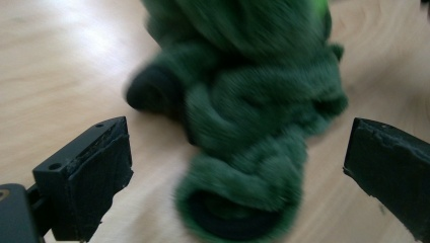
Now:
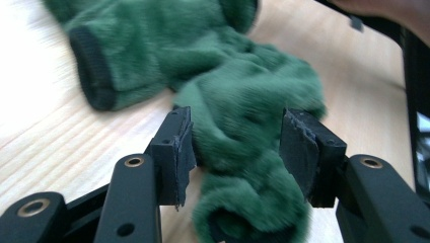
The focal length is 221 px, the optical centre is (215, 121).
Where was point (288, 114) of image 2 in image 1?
on the gripper
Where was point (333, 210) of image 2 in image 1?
out of view
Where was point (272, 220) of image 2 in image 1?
moved
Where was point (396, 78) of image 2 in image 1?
out of view
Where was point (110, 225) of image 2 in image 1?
on the gripper
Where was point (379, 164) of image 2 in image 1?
on the gripper
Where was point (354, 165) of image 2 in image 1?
on the gripper
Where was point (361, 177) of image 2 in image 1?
on the gripper
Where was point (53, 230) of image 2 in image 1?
on the gripper
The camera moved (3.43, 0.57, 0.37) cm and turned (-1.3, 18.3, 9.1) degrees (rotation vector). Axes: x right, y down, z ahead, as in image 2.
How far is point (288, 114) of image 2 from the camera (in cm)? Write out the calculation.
In image 1: it moves with the camera, so can't triangulate
Depth ≈ 9.6 cm
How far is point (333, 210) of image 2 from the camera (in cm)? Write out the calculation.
In image 1: out of view, so can't triangulate
Depth ≈ 14.5 cm
